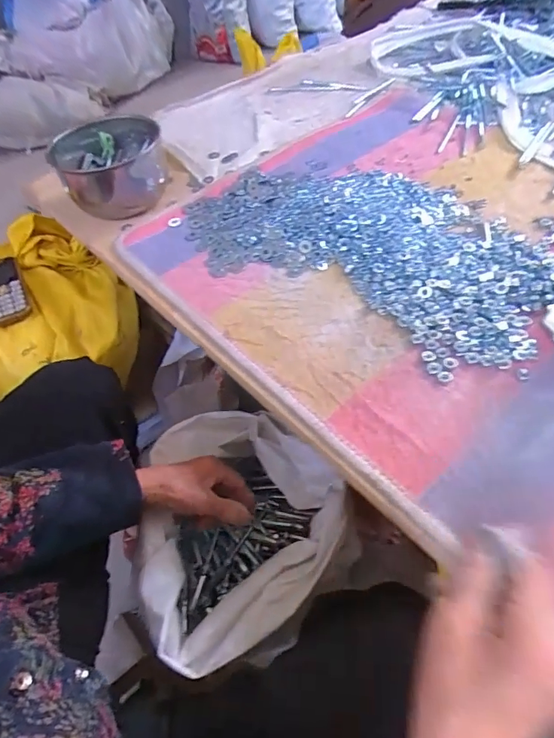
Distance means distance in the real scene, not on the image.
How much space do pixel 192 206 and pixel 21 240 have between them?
0.282 m

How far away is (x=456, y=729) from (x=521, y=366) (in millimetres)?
343

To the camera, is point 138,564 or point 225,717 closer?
point 225,717

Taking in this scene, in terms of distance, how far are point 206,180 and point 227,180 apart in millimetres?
44

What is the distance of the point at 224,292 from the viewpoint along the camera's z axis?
557mm

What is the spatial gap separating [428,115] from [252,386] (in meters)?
0.651

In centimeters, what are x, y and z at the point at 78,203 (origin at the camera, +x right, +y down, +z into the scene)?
(-29.2, -24.3, 66.1)

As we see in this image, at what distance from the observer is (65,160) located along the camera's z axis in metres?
0.688

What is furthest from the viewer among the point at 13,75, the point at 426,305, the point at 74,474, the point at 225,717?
the point at 13,75

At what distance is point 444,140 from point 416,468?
1.972ft

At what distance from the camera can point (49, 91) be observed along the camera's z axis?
1.703 m

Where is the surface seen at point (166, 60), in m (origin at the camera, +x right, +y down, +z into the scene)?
(-0.493, -1.381, 2.008)

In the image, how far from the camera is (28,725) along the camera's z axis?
25.7cm

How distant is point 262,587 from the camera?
474mm

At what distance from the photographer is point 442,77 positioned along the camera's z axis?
88.1cm

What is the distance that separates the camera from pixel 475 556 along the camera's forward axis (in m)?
0.275

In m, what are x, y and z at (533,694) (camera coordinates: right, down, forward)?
(0.122, 0.154, 0.213)

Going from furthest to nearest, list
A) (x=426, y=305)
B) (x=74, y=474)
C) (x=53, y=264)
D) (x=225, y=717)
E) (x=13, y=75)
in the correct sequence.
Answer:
(x=13, y=75)
(x=53, y=264)
(x=426, y=305)
(x=74, y=474)
(x=225, y=717)

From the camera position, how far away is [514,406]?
437 millimetres

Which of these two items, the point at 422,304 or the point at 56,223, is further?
the point at 56,223

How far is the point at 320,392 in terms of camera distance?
461 millimetres

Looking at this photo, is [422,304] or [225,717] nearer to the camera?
[225,717]

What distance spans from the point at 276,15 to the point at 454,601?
247.2 cm
